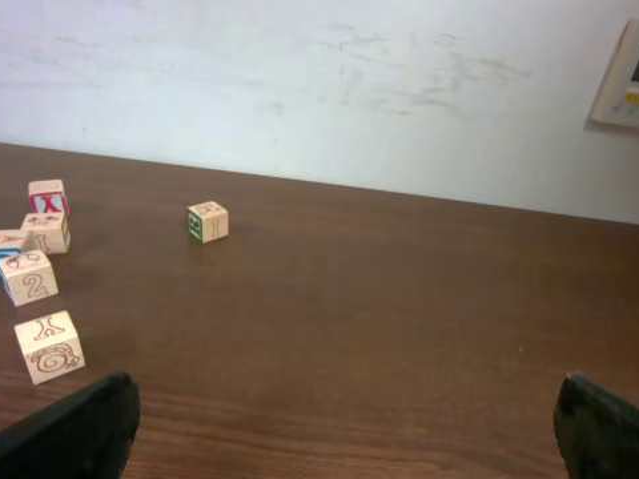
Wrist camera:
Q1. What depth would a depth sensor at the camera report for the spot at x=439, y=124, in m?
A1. About 0.577m.

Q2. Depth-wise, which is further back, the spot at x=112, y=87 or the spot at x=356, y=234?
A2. The spot at x=112, y=87.

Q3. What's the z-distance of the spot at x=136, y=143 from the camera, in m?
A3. About 0.625m.

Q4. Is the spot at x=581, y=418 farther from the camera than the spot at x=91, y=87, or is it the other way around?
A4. The spot at x=91, y=87.

